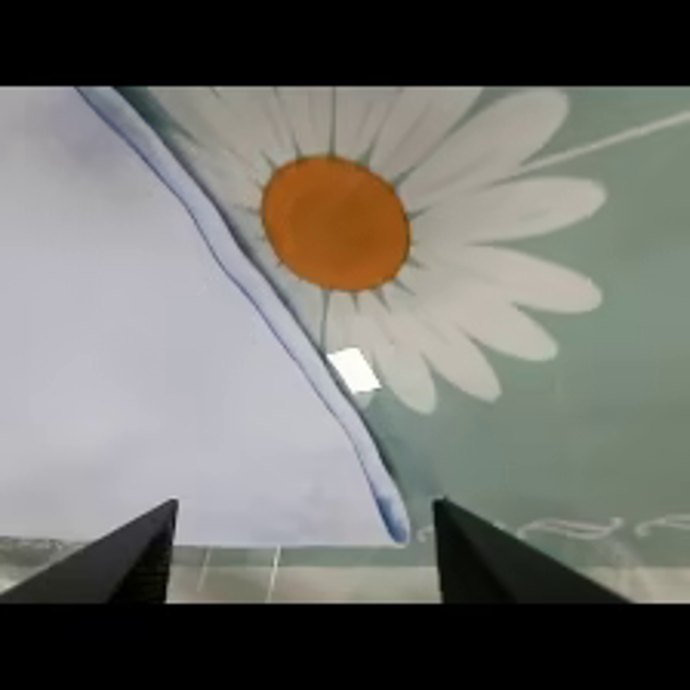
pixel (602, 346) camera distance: 181 millimetres
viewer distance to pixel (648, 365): 180 millimetres
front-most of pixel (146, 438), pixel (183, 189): pixel (183, 189)
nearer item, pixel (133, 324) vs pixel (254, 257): pixel (254, 257)
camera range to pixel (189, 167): 191 millimetres
